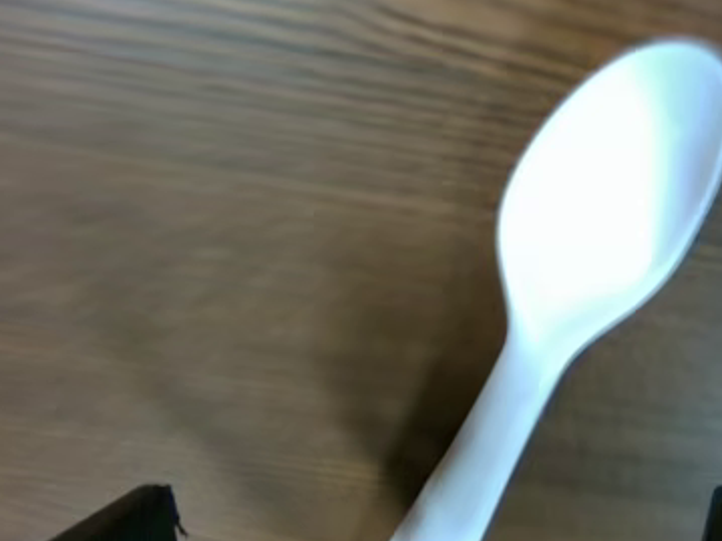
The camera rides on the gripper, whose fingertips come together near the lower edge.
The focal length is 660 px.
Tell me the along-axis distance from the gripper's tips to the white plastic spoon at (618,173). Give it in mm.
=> approximately 38 millimeters
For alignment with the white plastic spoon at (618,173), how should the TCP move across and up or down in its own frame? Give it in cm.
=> 3.1 centimeters right / 4.1 centimeters up
